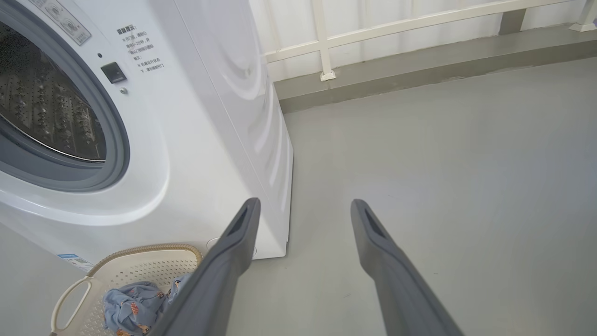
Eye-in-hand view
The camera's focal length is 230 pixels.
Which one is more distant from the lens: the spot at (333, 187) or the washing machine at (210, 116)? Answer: spot at (333, 187)
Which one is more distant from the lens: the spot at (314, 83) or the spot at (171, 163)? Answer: spot at (314, 83)
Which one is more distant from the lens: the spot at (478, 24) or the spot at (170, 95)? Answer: spot at (478, 24)
